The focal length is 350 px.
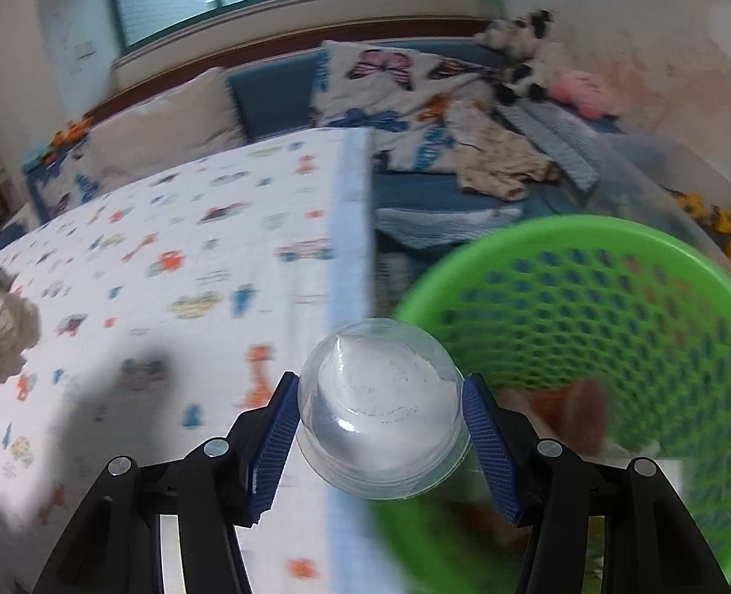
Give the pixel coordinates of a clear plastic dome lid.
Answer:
(379, 406)

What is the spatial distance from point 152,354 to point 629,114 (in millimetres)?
1141

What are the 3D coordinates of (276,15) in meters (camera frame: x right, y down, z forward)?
(-0.471, -1.416, 1.280)

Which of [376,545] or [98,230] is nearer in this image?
[376,545]

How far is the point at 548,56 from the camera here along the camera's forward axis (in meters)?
0.763

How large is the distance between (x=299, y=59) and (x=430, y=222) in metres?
0.746

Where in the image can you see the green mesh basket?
[632, 243]

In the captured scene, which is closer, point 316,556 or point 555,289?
point 316,556

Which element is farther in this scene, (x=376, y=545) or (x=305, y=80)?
(x=305, y=80)

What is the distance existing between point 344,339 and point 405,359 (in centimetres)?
2.3

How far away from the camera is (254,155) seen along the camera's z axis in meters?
0.449

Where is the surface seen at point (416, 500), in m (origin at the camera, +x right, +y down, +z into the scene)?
(0.023, 0.097, 0.143)

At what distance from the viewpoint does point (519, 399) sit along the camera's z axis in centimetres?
24.9

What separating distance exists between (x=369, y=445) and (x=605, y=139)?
0.718m

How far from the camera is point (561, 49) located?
73.9cm

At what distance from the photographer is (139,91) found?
112.2cm

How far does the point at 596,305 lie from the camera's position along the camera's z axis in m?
0.242

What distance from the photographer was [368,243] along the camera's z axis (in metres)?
0.280

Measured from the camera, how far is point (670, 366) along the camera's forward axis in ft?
0.662
